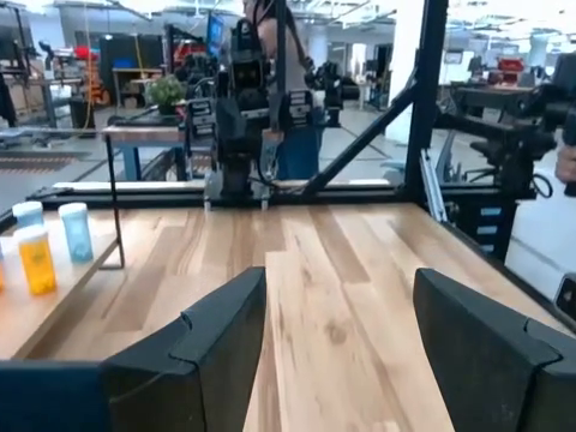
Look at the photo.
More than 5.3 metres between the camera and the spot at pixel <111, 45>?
No
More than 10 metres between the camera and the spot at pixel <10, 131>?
No
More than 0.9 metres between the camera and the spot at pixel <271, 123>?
No
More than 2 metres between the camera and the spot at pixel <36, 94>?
Yes
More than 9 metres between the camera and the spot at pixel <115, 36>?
No
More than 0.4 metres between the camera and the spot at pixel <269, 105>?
Yes
